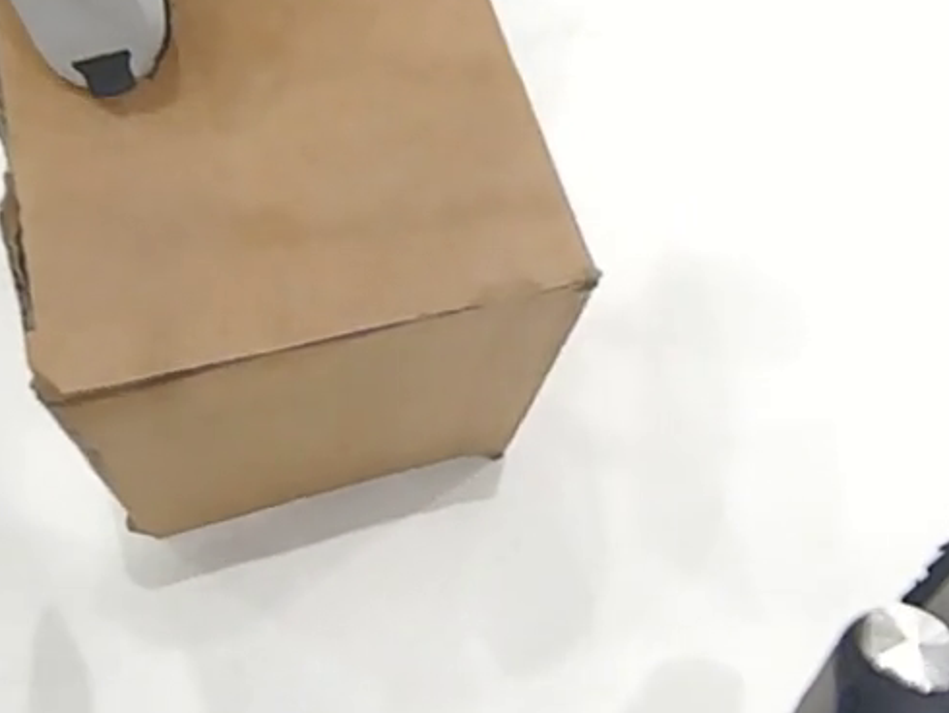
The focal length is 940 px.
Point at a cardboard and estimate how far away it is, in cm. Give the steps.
Location: (310, 262)
Edges: (8, 257), (547, 147)
Size in pixels = sqrt((547 - 8)^2 + (257 - 147)^2) = 550 px
Physical size ≈ 8.1 cm
Distance = focal length * physical size / size in pixels = 940 * 8.1 / 550 = 13.8 cm
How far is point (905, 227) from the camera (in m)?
0.239
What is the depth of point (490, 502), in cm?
20.7
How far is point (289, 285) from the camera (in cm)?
13.3
